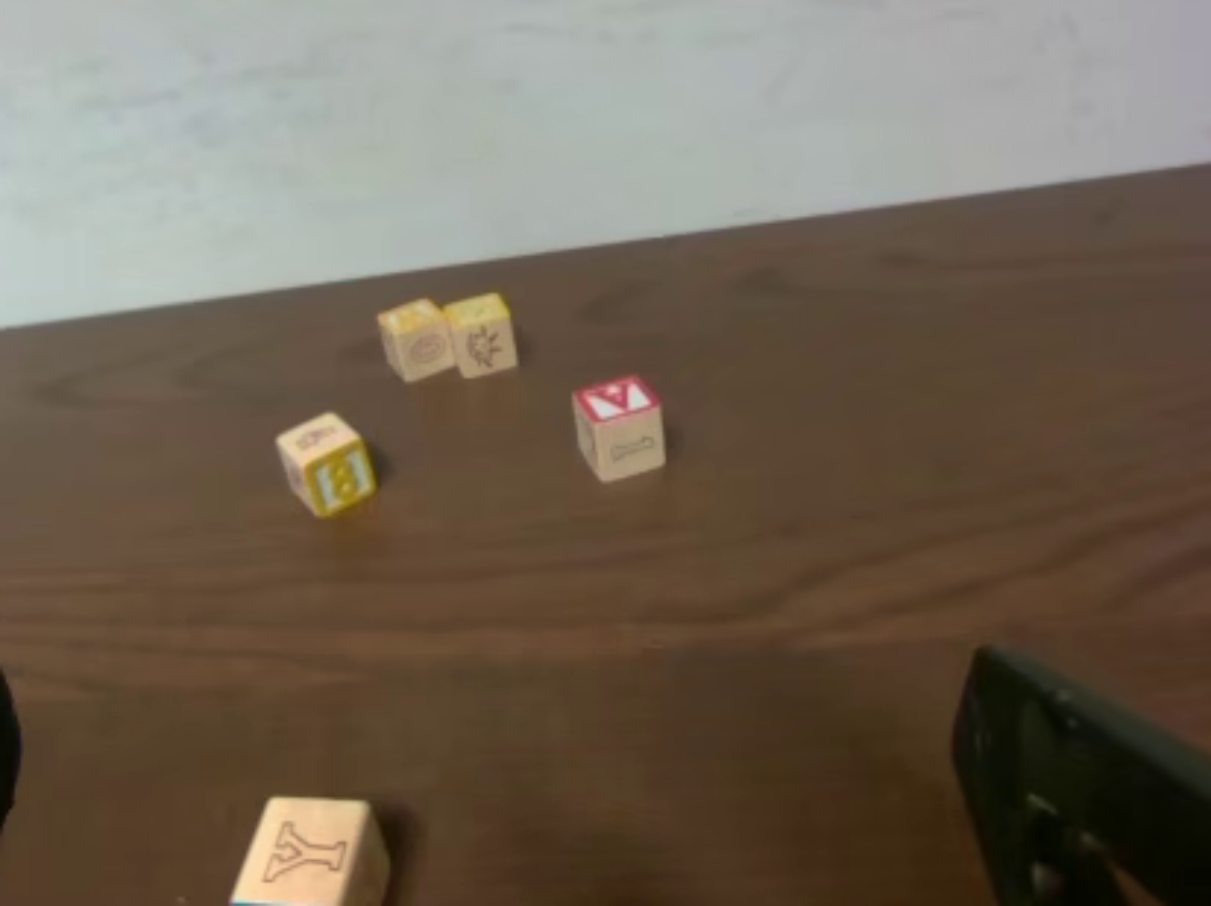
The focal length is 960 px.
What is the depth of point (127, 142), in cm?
58.3
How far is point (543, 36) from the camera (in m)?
0.528
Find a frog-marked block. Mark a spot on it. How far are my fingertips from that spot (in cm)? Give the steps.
Where the fingertips would meet: pixel (464, 735), depth: about 9.5 cm
Frog-marked block: pixel (321, 447), depth: about 39.9 cm
Ahead = object depth - fingertip depth = 39.9 - 9.5 = 30.4 cm
Right of the fingertips: about -6.1 cm
Down from the fingertips: about -0.9 cm
Distance = sqrt(ahead^2 + right^2 + down^2) = sqrt(30.4^2 + (-6.1)^2 + (-0.9)^2) = 31.0 cm
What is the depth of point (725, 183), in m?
0.561
